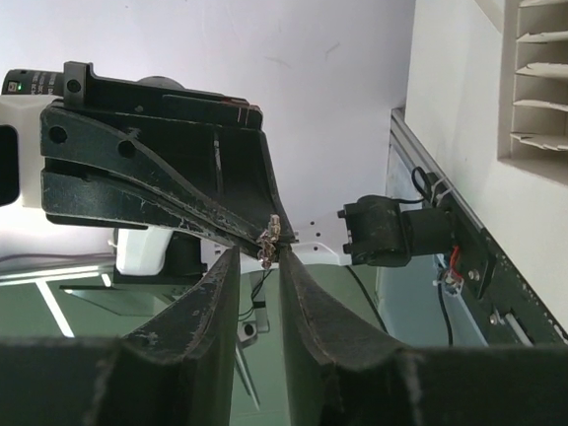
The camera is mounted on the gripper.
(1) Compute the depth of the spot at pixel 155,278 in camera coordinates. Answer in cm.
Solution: about 54.5 centimeters
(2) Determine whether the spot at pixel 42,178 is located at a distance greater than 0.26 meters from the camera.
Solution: no
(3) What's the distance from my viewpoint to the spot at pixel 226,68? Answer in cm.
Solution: about 73.1 centimeters
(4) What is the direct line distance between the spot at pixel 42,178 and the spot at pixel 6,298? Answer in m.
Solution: about 0.947 meters
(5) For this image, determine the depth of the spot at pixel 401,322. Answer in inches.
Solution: about 35.2 inches
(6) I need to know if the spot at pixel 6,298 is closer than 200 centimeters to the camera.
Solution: yes
